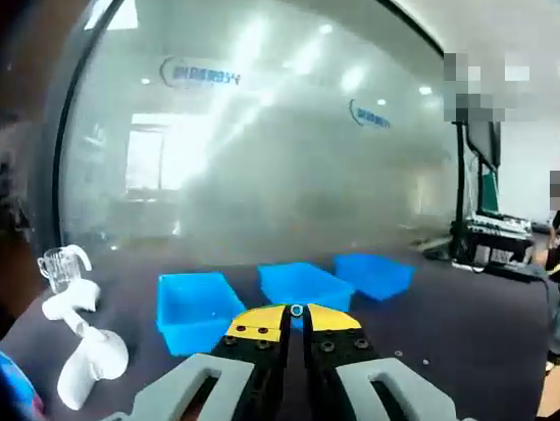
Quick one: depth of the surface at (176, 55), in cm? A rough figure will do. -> Close to 45 cm.
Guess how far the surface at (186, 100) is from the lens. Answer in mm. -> Somewhere near 485 mm.
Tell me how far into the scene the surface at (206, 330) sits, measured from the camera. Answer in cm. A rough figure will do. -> Estimated at 22 cm.
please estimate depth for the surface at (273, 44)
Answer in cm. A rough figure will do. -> The camera is 55 cm from the surface at (273, 44).
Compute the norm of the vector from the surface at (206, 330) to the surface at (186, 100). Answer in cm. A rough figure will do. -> Roughly 53 cm in a straight line.
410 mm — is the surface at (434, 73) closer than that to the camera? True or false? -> False.
